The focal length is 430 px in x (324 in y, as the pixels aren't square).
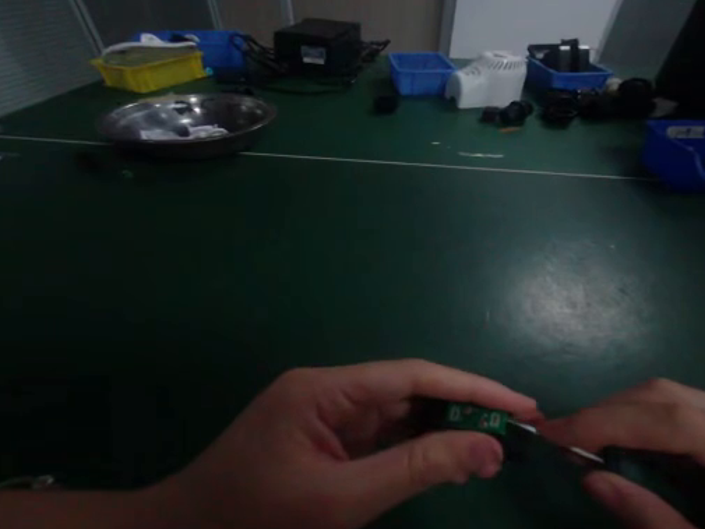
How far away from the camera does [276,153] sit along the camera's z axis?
1.661 ft

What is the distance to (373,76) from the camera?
2.429 ft

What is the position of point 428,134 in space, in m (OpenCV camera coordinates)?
(0.102, -0.233, 0.552)

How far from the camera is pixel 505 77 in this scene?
58.1 cm

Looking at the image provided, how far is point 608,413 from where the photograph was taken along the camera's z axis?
14.4cm

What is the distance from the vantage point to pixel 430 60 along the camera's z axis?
28.86 inches

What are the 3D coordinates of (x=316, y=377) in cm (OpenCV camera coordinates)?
(-1.2, 5.3, 16.5)

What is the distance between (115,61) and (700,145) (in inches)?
34.16

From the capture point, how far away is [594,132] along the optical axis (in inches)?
21.91

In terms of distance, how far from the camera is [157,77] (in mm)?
703

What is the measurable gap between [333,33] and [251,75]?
0.598ft

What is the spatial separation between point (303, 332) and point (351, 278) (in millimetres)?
120

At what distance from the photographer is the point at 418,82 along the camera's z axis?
0.655 meters

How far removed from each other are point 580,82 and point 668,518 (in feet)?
2.381

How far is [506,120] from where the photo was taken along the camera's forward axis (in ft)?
1.896

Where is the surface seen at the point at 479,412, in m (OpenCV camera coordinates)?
(0.048, 0.072, 0.168)
